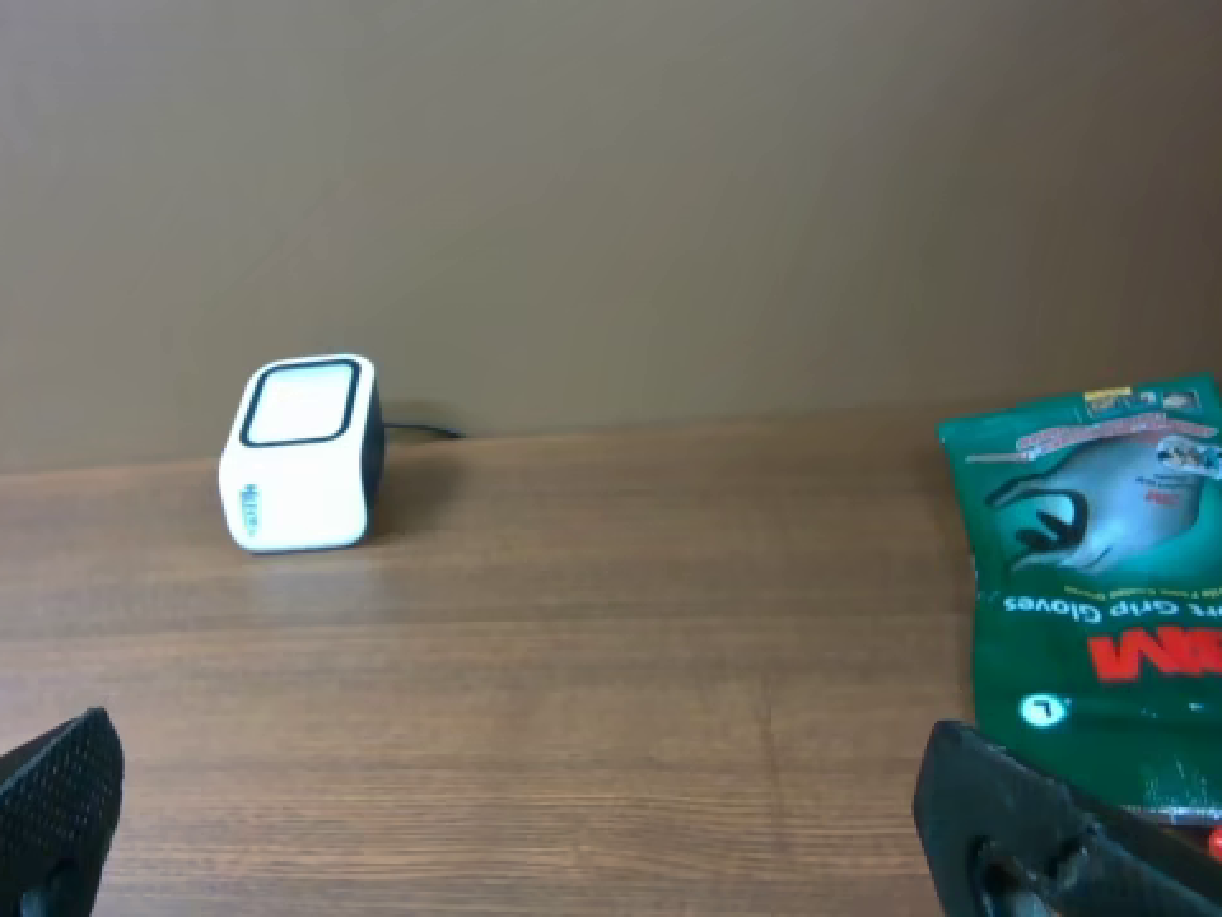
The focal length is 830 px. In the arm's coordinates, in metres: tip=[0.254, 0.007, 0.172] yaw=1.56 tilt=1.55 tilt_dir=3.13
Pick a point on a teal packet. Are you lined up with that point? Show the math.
Teal packet: at (1157, 622)
Where the gripper would land, going straight down: below the picture
Offset right in the picture ≈ 0.250 m
Offset up in the picture ≈ 0.212 m
Picture right, in the arm's axes = (cos(yaw), sin(yaw)) = (cos(1.56), sin(1.56)) = (0.011, 1.000)
Picture up, in the arm's axes = (-sin(yaw), cos(yaw)) = (-1.000, 0.011)
Move = offset right × picture right + offset up × picture up = 0.250 × (0.011, 1.000) + 0.212 × (-1.000, 0.011) = (-0.209, 0.252) m
Goal = tip + move = (0.254, 0.007) + (-0.209, 0.252) = (0.045, 0.259) m
Length of the move = √((-0.209)² + 0.252²) = 0.327 m
Lined up (within 0.02 m)? 0.327 ≥ 0.02, so no
